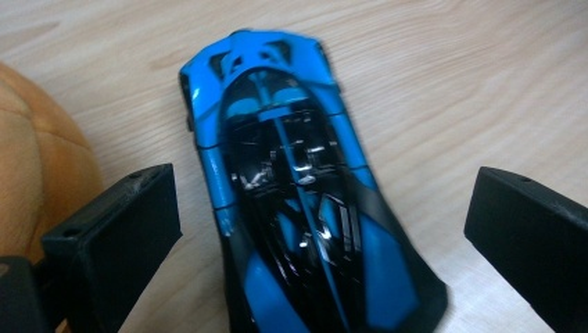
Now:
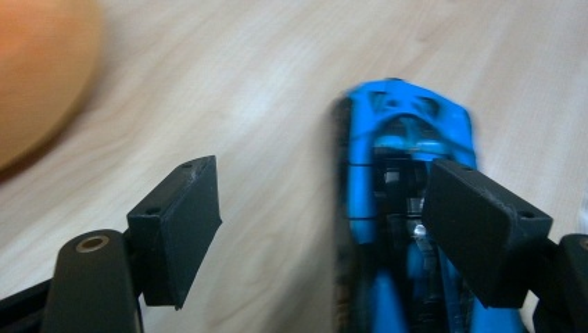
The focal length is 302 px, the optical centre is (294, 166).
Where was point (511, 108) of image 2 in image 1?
out of view
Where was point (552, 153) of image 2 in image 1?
out of view
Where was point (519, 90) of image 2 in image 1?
out of view
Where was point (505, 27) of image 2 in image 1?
out of view
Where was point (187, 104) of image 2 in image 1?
out of view
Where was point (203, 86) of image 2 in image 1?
out of view
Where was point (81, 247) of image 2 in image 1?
on the gripper
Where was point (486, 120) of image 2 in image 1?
out of view
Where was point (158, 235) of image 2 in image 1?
on the gripper
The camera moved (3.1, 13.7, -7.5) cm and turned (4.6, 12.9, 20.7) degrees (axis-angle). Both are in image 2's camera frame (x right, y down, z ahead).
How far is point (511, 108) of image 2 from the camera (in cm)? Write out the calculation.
In image 1: out of view, so can't triangulate
Depth ≈ 19.0 cm
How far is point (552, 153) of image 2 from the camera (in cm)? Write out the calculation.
In image 1: out of view, so can't triangulate
Depth ≈ 17.7 cm
